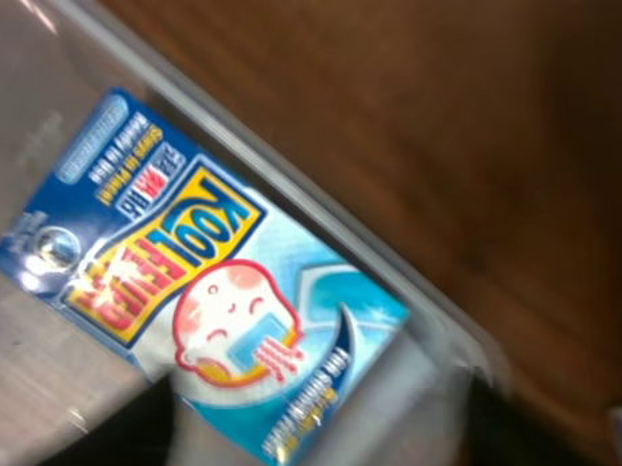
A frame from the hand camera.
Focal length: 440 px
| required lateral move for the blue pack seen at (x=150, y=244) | left |
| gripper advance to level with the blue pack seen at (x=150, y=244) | 0.108 metres |
